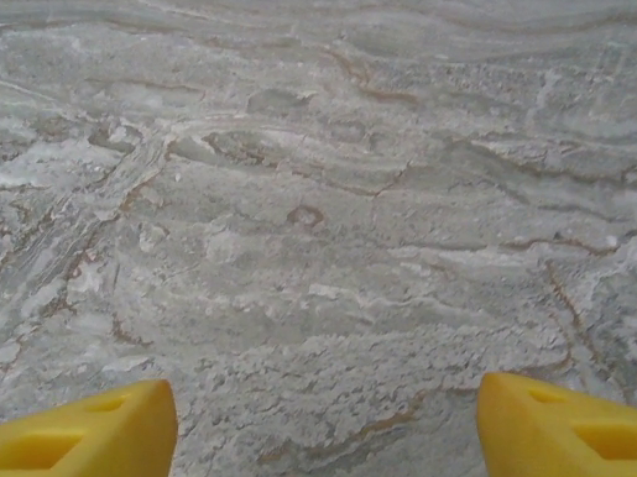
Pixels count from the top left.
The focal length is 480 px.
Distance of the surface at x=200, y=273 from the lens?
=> 7.3 in
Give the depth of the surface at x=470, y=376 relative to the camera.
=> 6.3 in
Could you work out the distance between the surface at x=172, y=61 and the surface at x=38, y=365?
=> 7.1 in
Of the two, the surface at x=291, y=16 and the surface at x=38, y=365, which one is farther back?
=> the surface at x=291, y=16
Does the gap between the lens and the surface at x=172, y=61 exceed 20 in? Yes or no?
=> no
